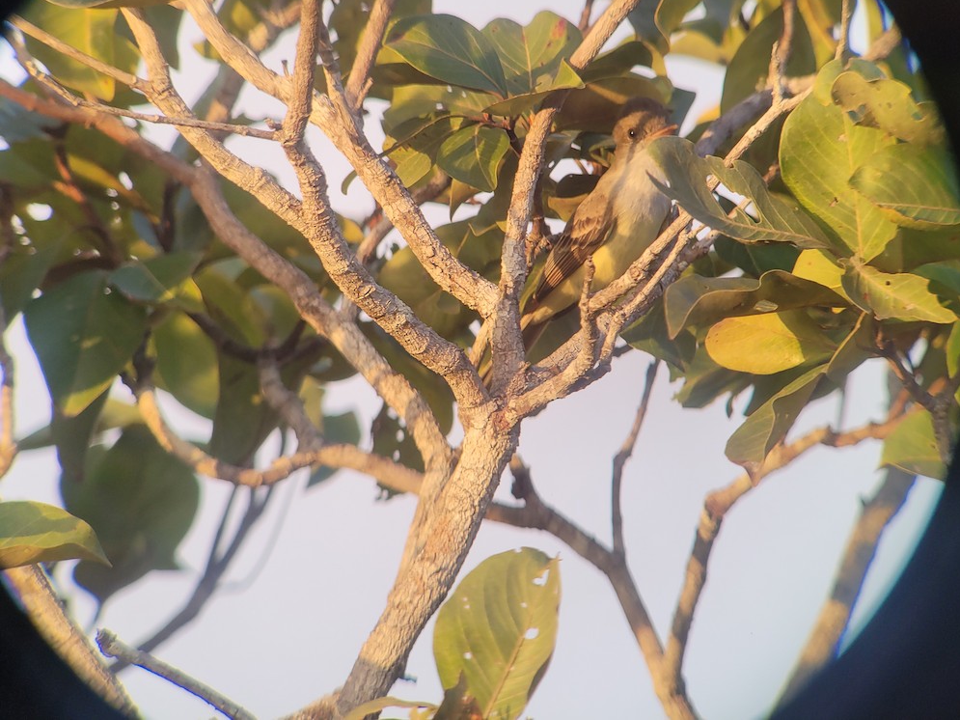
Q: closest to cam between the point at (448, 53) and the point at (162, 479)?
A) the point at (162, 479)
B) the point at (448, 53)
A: B) the point at (448, 53)
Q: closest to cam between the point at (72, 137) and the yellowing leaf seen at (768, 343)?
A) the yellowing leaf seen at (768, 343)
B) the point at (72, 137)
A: A) the yellowing leaf seen at (768, 343)
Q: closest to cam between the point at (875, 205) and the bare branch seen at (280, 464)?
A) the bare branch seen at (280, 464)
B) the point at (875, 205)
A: B) the point at (875, 205)
